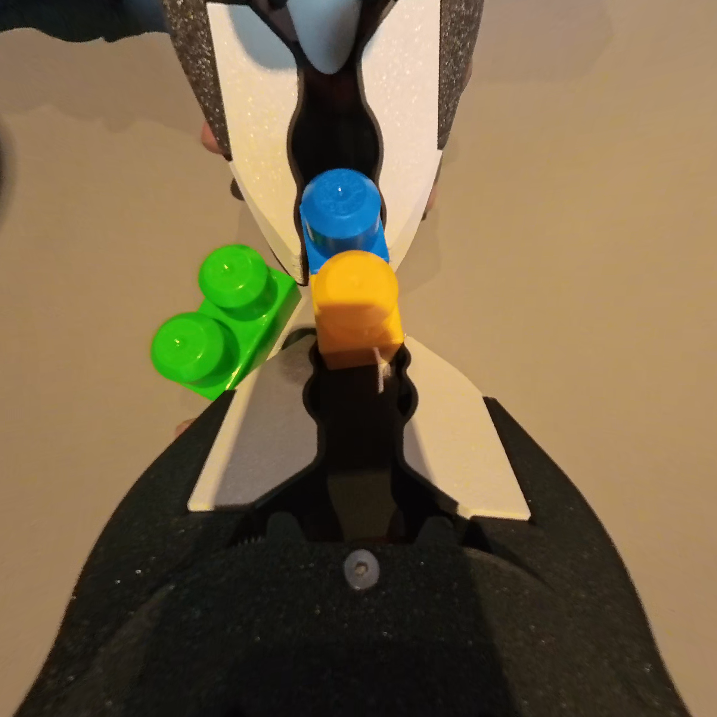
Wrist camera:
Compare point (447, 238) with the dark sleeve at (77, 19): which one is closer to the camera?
point (447, 238)
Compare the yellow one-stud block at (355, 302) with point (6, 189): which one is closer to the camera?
the yellow one-stud block at (355, 302)
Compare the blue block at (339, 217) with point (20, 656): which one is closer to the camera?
the blue block at (339, 217)
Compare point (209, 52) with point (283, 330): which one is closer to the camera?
point (209, 52)
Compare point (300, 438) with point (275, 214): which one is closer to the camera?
point (300, 438)
